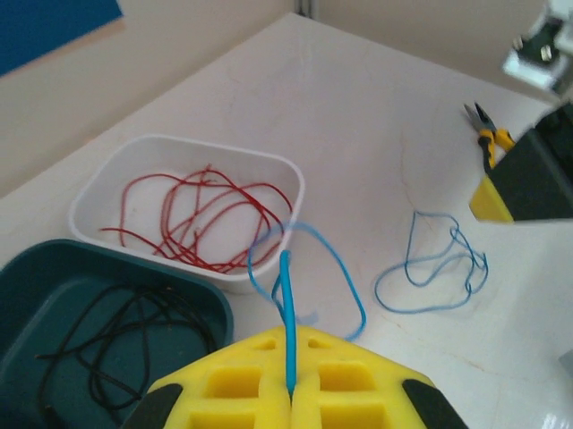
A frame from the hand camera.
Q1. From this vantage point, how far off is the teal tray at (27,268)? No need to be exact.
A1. 35 cm.

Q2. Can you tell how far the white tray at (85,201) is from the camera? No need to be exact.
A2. 40 cm.

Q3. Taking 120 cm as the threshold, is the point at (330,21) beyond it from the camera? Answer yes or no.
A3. No.

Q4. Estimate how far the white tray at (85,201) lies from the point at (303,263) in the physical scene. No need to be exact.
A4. 26 cm.

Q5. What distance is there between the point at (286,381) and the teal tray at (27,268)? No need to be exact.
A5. 39 cm.

